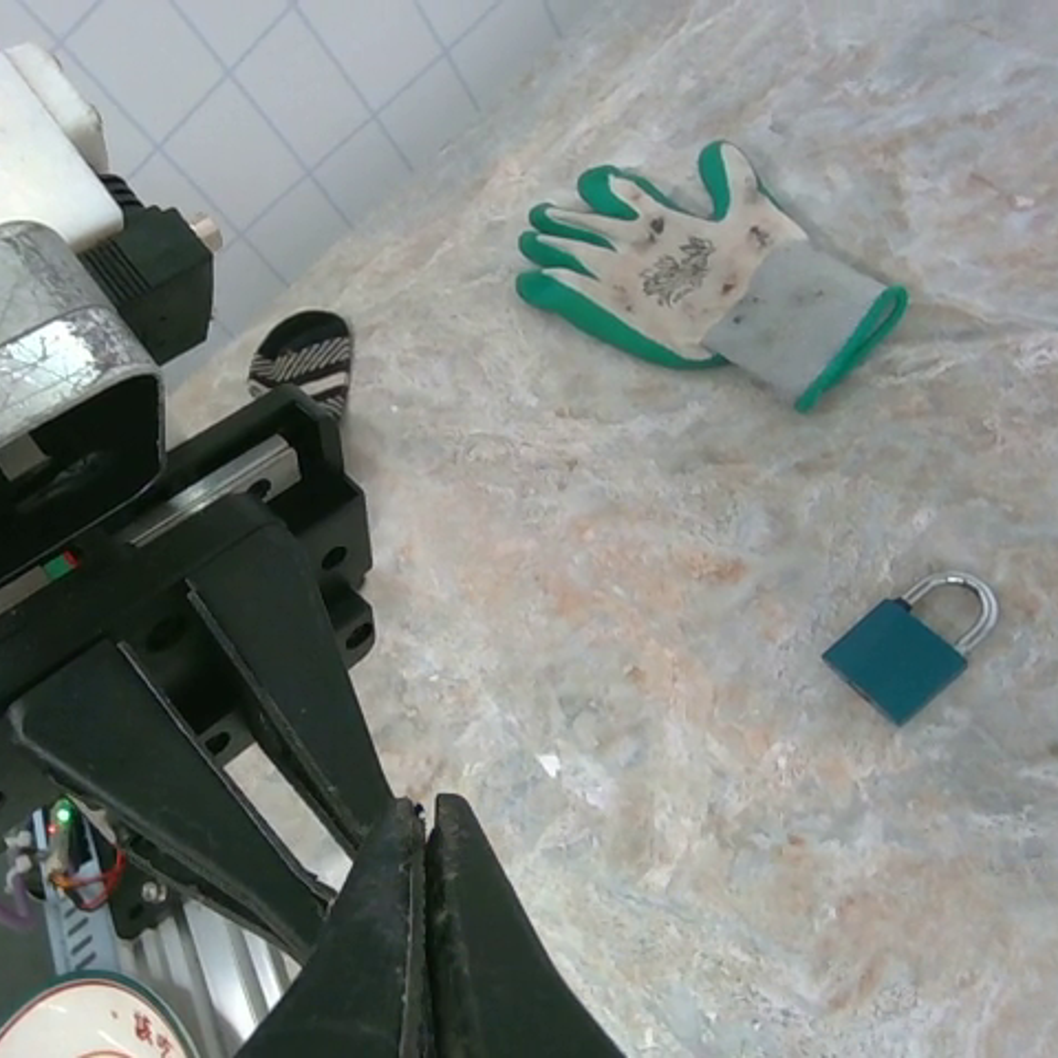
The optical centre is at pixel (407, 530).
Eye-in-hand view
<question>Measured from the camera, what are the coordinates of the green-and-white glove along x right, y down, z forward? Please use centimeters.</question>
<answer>(15.6, -13.9, 44.9)</answer>
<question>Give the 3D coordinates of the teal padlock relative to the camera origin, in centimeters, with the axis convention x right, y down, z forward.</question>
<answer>(18.9, 4.5, 32.6)</answer>
